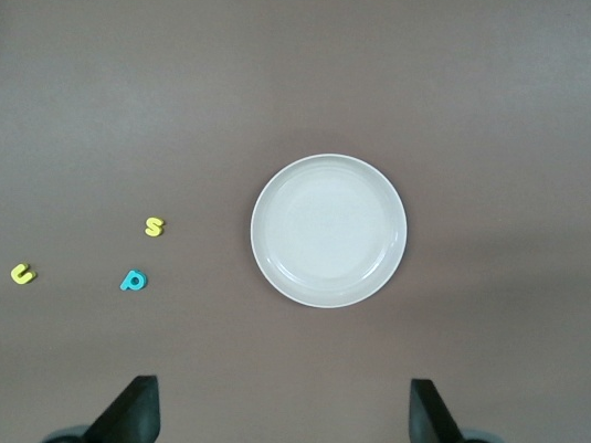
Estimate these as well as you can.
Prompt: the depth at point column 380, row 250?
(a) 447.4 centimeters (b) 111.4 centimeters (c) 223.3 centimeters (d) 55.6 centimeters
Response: d

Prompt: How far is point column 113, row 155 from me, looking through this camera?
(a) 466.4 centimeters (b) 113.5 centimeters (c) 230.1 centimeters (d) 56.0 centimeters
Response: d

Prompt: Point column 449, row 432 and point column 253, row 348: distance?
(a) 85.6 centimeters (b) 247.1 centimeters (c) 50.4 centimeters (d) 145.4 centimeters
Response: c

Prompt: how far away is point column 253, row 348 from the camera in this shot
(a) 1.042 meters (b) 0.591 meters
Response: b

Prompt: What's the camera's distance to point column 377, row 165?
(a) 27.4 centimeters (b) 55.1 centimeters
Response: b

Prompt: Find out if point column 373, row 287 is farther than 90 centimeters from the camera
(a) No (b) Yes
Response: a

